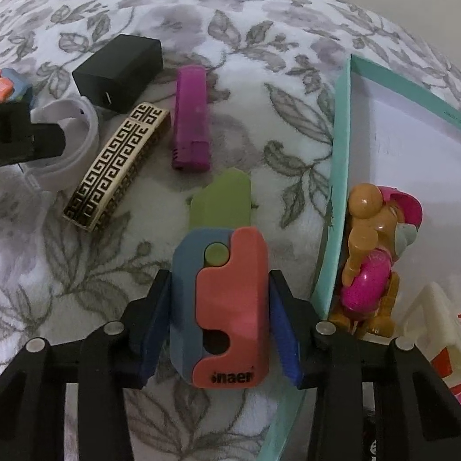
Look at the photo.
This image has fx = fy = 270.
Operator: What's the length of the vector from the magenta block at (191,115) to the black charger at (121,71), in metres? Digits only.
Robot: 0.05
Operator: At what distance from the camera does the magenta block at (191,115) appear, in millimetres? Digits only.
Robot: 149
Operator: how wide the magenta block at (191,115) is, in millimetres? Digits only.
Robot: 20
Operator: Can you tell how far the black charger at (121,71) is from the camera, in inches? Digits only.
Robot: 5
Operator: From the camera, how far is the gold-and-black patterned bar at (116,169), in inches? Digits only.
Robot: 5
